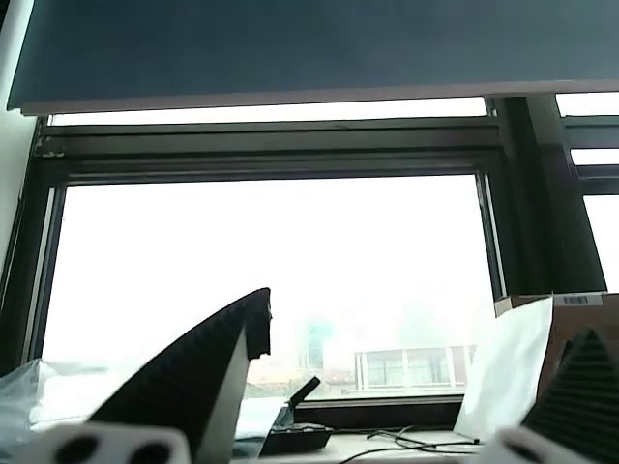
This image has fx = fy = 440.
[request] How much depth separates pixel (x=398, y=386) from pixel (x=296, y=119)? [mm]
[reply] 110
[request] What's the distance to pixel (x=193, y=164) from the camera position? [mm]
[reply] 742
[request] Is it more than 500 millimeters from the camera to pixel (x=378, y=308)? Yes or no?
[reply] yes
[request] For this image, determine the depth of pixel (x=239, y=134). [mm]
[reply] 759
